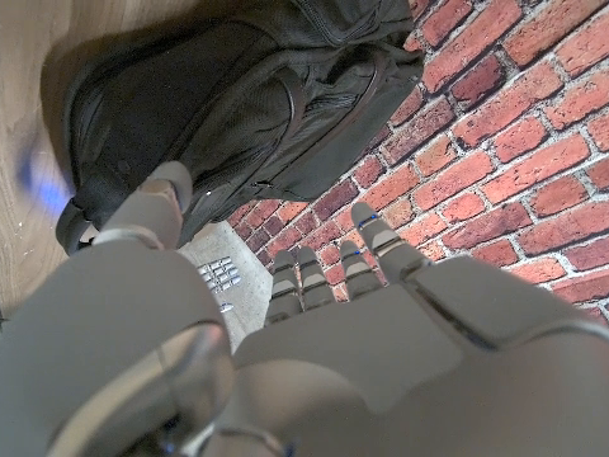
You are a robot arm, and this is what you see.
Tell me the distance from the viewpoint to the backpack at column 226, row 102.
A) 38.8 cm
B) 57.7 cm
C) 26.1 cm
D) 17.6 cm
D
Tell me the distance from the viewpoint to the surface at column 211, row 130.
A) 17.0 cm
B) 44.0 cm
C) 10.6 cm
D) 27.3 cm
A
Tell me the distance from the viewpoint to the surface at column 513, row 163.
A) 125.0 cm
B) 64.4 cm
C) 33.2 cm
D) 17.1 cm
B
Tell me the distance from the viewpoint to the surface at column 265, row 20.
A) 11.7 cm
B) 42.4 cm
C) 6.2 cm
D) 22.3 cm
D
